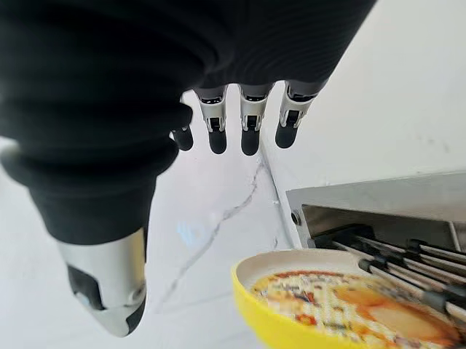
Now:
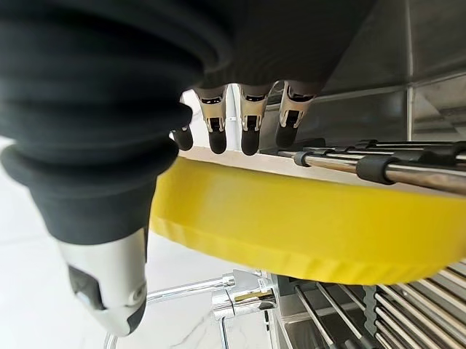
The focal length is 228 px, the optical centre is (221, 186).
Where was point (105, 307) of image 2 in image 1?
on the gripper
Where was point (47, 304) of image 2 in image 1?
out of view
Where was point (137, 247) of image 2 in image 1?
on the gripper
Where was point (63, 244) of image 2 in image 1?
on the gripper
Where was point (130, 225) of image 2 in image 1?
on the gripper
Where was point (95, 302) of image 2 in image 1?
on the gripper
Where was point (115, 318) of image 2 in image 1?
on the gripper
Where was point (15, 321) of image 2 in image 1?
out of view
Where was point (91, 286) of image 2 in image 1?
on the gripper
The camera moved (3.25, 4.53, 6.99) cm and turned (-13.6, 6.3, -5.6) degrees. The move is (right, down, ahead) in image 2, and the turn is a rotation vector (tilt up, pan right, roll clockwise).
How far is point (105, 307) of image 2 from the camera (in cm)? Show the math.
Match in image 1: it moves with the camera, so can't triangulate
Depth ≈ 9.2 cm
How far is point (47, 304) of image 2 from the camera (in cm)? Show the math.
Match in image 1: out of view, so can't triangulate
Depth ≈ 53.2 cm
